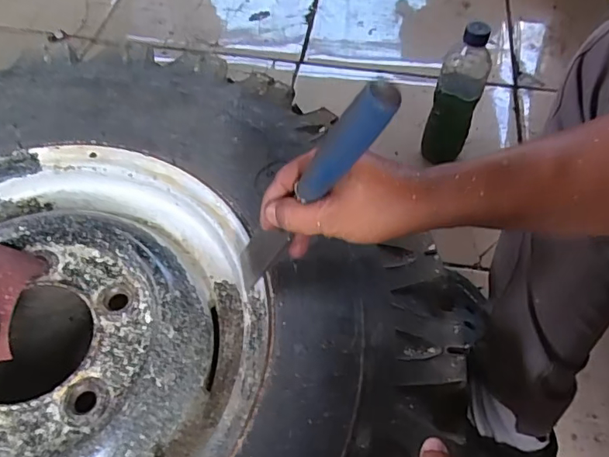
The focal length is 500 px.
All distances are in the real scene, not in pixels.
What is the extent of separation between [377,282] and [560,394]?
0.661 ft

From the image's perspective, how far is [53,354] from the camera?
63.7 centimetres

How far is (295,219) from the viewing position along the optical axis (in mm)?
358

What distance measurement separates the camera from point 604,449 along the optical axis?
1.857ft

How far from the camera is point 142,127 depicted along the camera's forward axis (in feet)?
1.886

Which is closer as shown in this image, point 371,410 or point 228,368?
point 371,410

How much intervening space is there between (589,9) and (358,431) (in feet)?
3.715

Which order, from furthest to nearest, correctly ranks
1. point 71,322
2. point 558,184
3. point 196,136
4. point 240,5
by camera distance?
point 240,5 → point 71,322 → point 196,136 → point 558,184

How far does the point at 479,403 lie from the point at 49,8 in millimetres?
1070

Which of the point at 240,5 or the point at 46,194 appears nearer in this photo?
the point at 46,194

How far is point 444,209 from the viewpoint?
1.099 feet

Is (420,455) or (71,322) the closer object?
(420,455)

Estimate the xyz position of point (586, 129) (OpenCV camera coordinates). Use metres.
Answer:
(0.181, -0.064, 0.316)

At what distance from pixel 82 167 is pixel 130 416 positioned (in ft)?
0.956

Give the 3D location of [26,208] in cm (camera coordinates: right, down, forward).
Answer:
(-31.6, -2.3, 59.2)

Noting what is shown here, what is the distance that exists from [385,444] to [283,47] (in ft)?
2.580

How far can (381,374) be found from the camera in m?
0.407

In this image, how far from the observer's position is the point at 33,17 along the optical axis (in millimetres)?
1035

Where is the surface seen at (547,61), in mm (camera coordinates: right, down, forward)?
(481, -329, 979)

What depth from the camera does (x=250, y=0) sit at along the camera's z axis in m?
1.036

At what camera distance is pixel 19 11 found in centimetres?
103.0

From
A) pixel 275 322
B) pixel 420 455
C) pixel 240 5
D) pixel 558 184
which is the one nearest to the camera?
pixel 558 184

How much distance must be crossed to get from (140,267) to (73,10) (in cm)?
77.0
